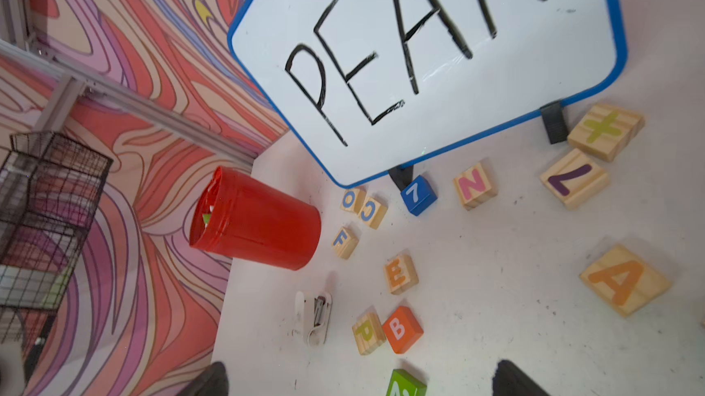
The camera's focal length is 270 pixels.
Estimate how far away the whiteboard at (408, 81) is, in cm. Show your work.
True size ≈ 34.3 cm
Opposite edges: (254, 81), (612, 81)
Apparent size = 612 − 254 = 358 px
Depth = focal length × true size / apparent size = 270 × 34.3 / 358 = 25.9 cm
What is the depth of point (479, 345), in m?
0.227
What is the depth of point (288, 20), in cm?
26.6
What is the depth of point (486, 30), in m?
0.209
